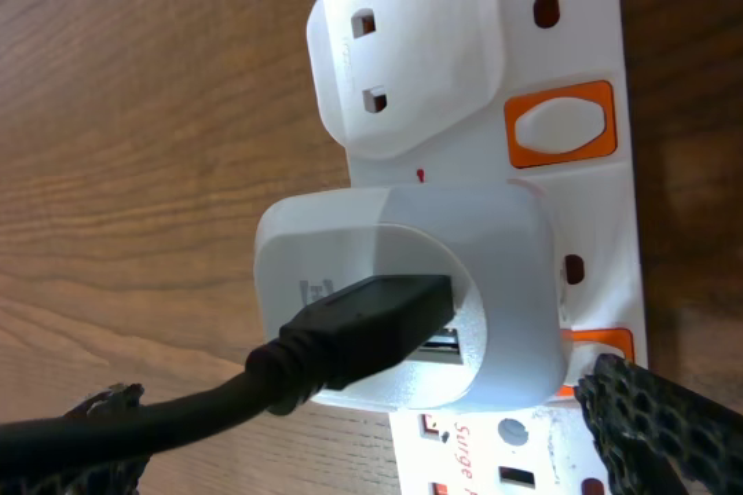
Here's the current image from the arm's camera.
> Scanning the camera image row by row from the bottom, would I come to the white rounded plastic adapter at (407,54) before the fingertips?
No.
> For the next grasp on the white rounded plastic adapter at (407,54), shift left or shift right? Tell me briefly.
Right, as far as I can tell.
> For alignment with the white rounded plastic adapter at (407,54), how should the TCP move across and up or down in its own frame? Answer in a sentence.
Move 0.6 inches to the right and 2.7 inches up.
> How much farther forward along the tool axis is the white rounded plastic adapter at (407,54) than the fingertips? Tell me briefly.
The white rounded plastic adapter at (407,54): 1.7 inches.
